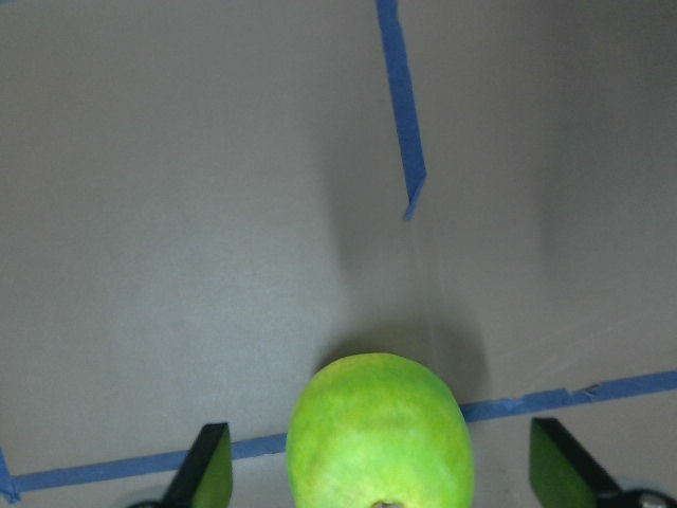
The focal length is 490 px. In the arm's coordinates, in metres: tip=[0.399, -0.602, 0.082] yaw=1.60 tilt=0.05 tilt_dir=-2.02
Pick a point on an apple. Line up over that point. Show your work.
Apple: at (377, 438)
Where the gripper would land: (375, 395)
Gap right in the image ≈ 0.001 m
Gap up in the image ≈ -0.014 m
Image right, in the arm's axes = (cos(yaw), sin(yaw)) = (cos(1.60), sin(1.60)) = (-0.029, 1.000)
Image up, in the arm's axes = (-sin(yaw), cos(yaw)) = (-1.000, -0.029)
Move = gap right × image right + gap up × image up = 0.001 × (-0.029, 1.000) + (-0.014) × (-1.000, -0.029) = (0.014, 0.001) m
Target = tip + move = (0.399, -0.602) + (0.014, 0.001) = (0.413, -0.601) m
Length of the move = √(0.014² + 0.001²) = 0.014 m
Lined up already (within 0.02 m)? 0.014 < 0.02, so yes
